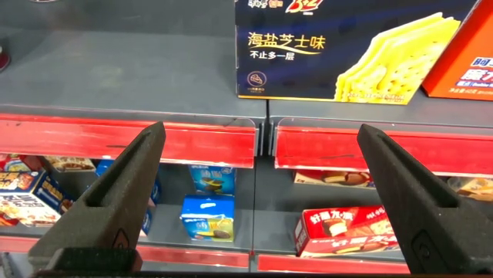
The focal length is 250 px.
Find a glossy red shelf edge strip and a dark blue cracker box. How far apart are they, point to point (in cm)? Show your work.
Glossy red shelf edge strip: pixel (273, 262), depth ≈ 55.0 cm
Dark blue cracker box: pixel (208, 211), depth ≈ 48.2 cm
Gap in the image plane ≈ 18.7 cm
Depth gap = 55.0 − 48.2 = 6.8 cm
Total distance = √(gap in the image plane² + depth gap²) = √(18.7² + 6.8²) = 19.9 cm
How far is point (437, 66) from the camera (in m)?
0.231
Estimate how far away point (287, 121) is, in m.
0.229
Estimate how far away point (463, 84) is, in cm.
22.9
